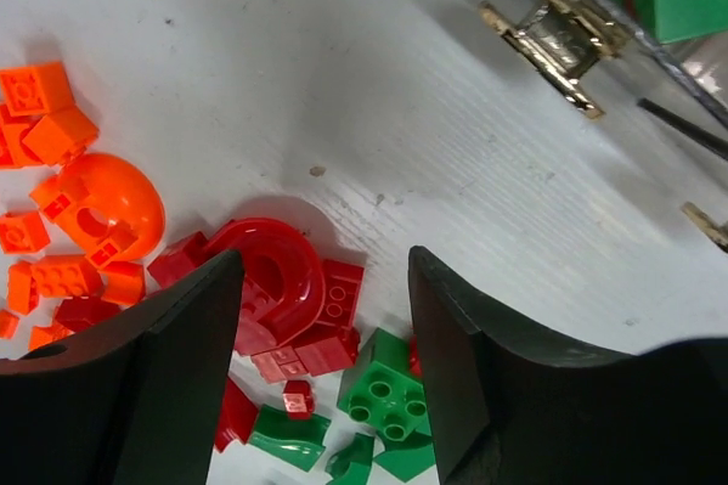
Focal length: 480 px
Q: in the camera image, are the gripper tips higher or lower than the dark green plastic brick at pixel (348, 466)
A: higher
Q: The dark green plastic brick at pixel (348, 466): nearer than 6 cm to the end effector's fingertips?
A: nope
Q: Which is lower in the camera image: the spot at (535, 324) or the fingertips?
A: the spot at (535, 324)
